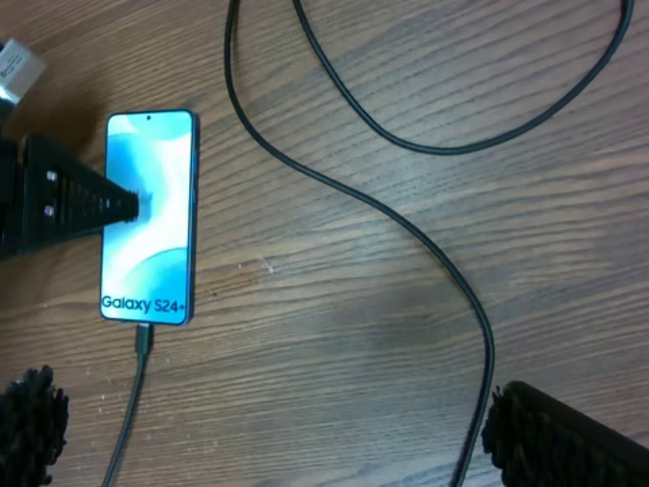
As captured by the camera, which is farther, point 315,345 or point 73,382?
point 73,382

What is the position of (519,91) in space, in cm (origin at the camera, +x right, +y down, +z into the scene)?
(12.2, -9.6, 28.5)

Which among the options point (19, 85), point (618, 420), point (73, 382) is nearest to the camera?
point (19, 85)

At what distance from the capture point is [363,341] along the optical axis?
298 mm

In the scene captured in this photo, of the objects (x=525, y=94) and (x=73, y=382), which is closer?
(x=525, y=94)

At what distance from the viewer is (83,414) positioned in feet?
1.09

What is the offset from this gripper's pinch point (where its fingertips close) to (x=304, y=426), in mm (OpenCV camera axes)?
(-6, 93, 209)

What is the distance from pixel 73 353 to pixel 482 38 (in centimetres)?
37.5

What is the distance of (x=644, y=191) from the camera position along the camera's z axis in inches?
10.79

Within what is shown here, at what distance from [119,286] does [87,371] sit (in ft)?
0.25

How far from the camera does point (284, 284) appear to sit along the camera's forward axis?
0.31 meters

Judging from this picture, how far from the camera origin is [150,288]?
1.031 ft

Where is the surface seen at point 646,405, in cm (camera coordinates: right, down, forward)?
(18.8, 9.5, 27.2)

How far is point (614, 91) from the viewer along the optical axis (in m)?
0.28

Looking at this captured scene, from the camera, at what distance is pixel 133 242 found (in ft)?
1.04

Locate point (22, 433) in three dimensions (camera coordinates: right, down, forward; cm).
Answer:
(-5.4, 3.4, 7.4)

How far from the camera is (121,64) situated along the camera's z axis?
1.086ft

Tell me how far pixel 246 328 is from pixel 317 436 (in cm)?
8.8

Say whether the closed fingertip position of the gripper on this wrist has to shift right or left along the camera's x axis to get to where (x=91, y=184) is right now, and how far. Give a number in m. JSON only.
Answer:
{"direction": "left", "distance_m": 0.137}

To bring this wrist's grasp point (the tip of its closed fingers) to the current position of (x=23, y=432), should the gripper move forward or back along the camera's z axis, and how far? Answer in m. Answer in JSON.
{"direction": "back", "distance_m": 0.020}

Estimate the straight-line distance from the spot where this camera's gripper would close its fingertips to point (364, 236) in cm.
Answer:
21.1

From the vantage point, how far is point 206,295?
12.46 inches

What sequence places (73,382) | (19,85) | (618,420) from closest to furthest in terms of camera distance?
1. (19,85)
2. (618,420)
3. (73,382)

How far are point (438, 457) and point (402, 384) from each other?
2.01 inches

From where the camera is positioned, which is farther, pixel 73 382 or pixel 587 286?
pixel 73 382

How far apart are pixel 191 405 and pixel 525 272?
247 millimetres

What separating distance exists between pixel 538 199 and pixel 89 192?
279 mm
